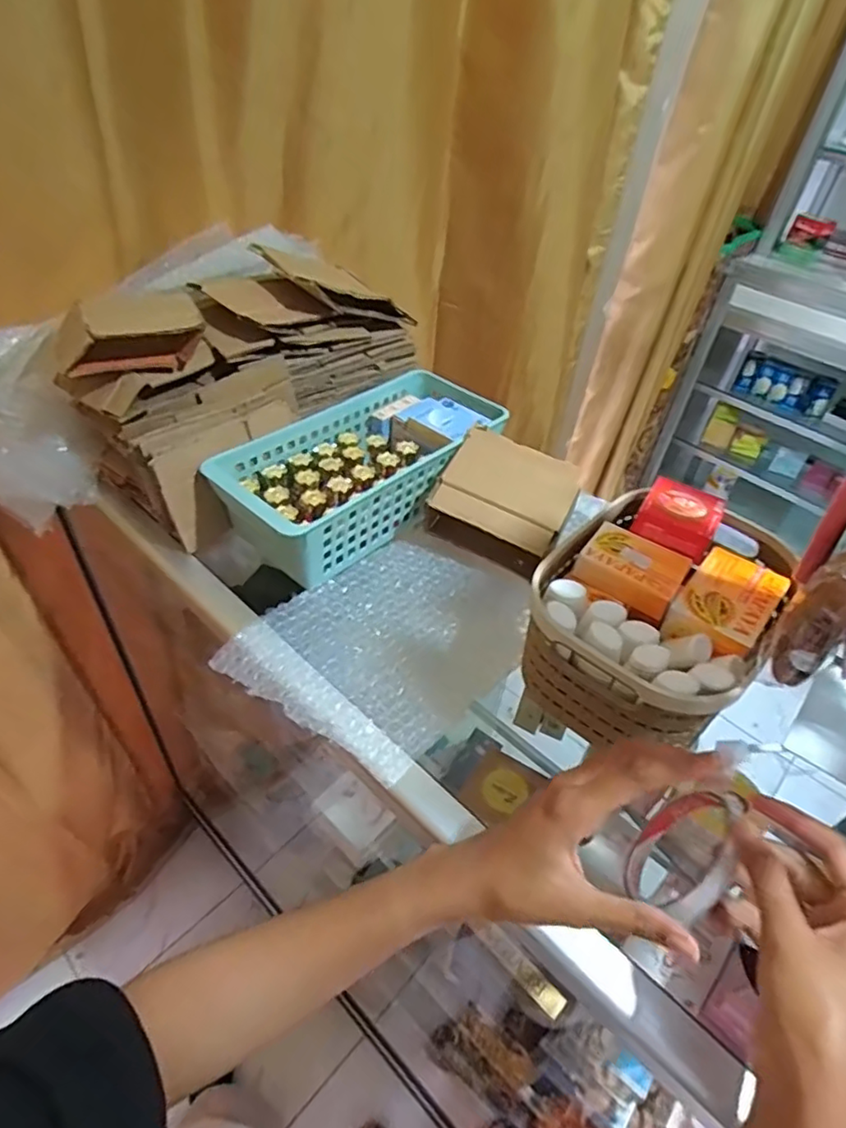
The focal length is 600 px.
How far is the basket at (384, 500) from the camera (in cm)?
62.5
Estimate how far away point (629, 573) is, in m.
0.460
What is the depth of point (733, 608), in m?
0.456
